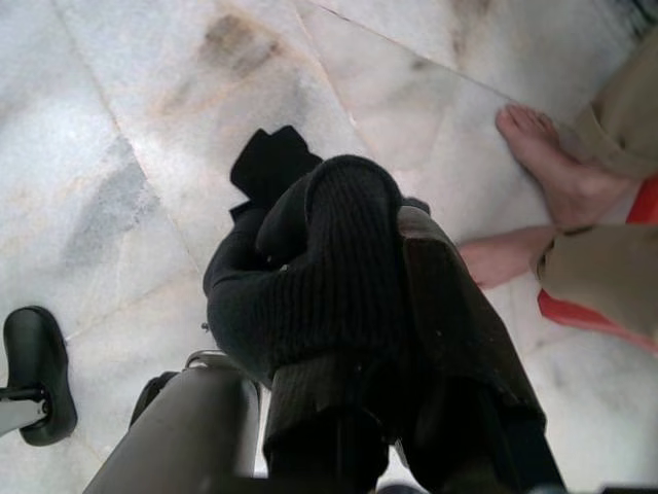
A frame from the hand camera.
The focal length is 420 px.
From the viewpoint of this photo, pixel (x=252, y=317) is 0.070 metres away.
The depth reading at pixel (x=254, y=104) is 0.641 metres.
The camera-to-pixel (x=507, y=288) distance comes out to 0.711 metres.
